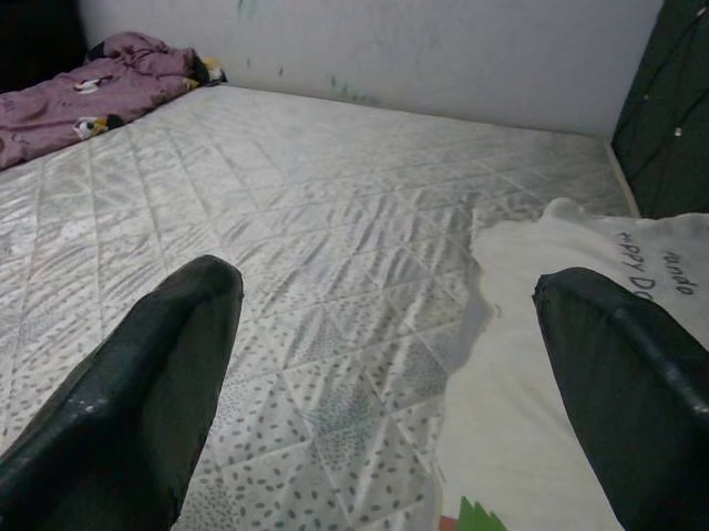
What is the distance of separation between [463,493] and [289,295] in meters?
0.39

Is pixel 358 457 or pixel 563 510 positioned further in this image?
pixel 358 457

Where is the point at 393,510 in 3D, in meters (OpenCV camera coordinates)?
(0.037, 0.237, 0.425)

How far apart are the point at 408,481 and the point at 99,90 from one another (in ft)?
4.66

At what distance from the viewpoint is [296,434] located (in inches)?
19.00

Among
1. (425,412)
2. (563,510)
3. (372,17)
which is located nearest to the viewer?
(563,510)

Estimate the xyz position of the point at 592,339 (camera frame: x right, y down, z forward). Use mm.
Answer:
(43, 14, 82)

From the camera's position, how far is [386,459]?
0.47 m

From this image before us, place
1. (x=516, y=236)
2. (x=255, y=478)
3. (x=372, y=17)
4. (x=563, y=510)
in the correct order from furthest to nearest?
(x=372, y=17) → (x=516, y=236) → (x=255, y=478) → (x=563, y=510)

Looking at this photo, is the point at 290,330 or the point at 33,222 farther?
the point at 33,222

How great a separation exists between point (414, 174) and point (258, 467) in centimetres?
74.4

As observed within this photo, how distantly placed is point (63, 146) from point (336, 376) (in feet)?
3.17

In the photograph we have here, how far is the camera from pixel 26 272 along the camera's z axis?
0.69 m

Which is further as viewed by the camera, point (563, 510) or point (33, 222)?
point (33, 222)

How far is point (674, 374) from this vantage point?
0.207 feet

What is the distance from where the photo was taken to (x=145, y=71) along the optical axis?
1491mm

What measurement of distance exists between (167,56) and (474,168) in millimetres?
1125

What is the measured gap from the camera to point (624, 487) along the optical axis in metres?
0.07

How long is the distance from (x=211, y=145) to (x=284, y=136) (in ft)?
0.62

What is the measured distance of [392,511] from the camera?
0.42m

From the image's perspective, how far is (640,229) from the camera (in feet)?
1.78

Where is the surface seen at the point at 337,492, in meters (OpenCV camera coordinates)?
(-0.016, 0.226, 0.435)

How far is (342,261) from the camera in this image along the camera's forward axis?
29.20 inches
